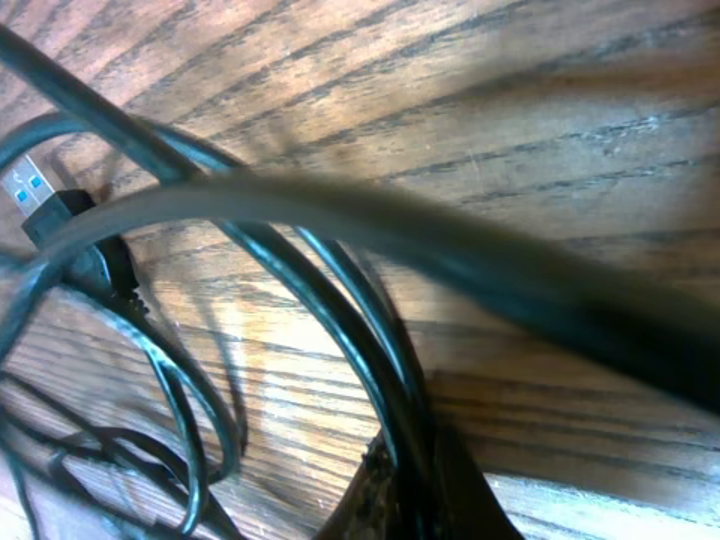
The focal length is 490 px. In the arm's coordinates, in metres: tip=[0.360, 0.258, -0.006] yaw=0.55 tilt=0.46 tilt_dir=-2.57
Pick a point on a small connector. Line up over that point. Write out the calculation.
Small connector: pixel (101, 267)
Spot straight below the gripper: (437, 436)
Error right in the image ≈ -0.090 m
Error up in the image ≈ 0.020 m
Image right, in the arm's axes = (cos(yaw), sin(yaw)) = (cos(0.55), sin(0.55)) = (0.853, 0.523)
Image up, in the arm's axes = (-sin(yaw), cos(yaw)) = (-0.523, 0.853)
Move = error right · image right + error up · image up = -0.090 · (0.853, 0.523) + 0.020 · (-0.523, 0.853) = (-0.087, -0.030) m
Goal = tip + move = (0.360, 0.258) + (-0.087, -0.030) = (0.273, 0.228) m
Distance to move = √((-0.087)² + (-0.030)²) = 0.092 m
Lined up to begin with (within 0.02 m)? 0.092 ≥ 0.02, so no
